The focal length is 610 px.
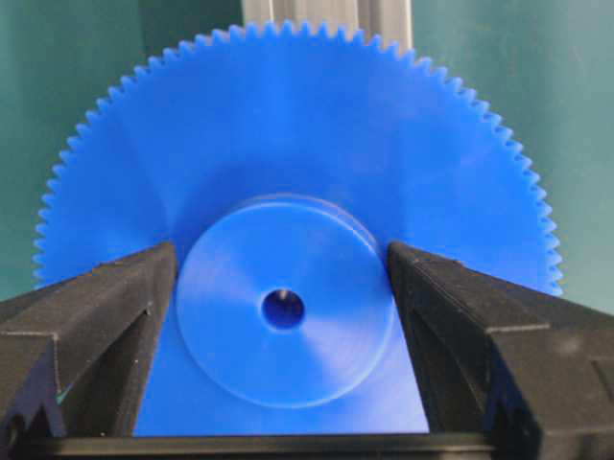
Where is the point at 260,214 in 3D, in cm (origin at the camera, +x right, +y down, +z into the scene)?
(-0.9, -0.3, 15.7)

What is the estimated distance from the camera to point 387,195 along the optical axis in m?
0.165

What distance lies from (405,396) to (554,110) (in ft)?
0.470

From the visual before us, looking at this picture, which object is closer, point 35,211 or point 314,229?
point 314,229

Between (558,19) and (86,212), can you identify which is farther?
(558,19)

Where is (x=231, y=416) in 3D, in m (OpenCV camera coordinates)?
(-0.019, 0.056, 0.181)

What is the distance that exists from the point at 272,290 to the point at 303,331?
14 millimetres

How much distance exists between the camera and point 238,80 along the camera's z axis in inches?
6.32

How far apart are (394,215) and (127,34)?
0.492ft

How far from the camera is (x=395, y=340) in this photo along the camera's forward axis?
170mm

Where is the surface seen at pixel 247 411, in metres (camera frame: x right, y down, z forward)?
(-0.014, 0.055, 0.180)

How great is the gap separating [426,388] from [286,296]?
0.170 ft

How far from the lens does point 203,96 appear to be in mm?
162

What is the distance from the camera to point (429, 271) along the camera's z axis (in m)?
0.129

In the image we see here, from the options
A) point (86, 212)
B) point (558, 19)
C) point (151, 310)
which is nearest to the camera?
point (151, 310)

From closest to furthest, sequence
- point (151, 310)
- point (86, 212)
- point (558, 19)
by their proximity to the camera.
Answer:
point (151, 310) < point (86, 212) < point (558, 19)

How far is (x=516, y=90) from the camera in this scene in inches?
9.78

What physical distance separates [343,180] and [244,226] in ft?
0.098

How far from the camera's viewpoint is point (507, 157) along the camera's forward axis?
0.526 ft

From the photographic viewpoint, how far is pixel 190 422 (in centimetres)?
18.2

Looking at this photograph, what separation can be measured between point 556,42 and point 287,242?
156mm

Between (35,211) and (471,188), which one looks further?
(35,211)

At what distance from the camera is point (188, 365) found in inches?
6.99
